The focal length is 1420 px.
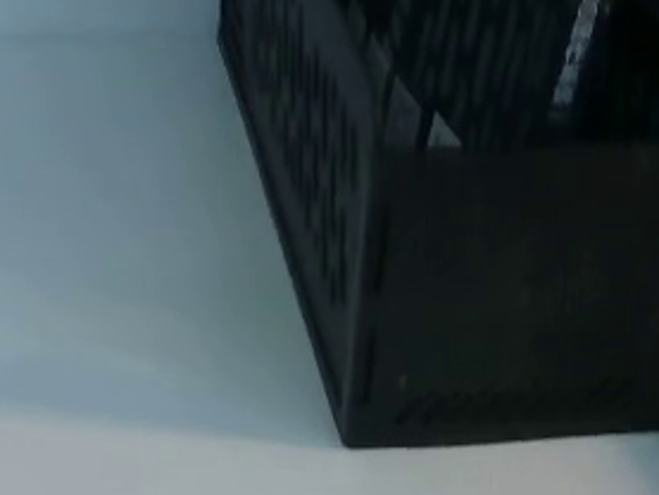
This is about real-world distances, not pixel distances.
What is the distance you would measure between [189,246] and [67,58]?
143 mm

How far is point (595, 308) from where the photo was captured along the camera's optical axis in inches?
14.67

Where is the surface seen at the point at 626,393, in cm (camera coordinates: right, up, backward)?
(7.9, -3.9, -39.1)

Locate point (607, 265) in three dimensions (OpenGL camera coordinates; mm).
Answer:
(69, -5, -365)

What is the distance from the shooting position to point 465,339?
370mm

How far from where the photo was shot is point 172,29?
590 mm

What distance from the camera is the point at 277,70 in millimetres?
457

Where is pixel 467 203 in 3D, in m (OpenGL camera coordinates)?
(0.033, 0.010, -0.345)

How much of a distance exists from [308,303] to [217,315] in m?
0.028

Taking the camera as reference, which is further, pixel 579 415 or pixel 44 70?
pixel 44 70

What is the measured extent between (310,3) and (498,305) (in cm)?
10.2

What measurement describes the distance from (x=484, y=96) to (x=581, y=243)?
102 millimetres

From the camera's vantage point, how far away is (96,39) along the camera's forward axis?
0.581 metres

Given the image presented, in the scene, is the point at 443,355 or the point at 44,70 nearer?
the point at 443,355

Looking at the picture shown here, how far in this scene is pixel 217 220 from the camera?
1.556ft

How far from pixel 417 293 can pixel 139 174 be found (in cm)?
16.7

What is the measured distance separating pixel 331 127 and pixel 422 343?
6.2 cm

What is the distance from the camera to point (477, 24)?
0.453 metres

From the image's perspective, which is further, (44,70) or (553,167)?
(44,70)

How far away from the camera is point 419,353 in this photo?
0.370 metres

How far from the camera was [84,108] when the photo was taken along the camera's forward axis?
534 mm
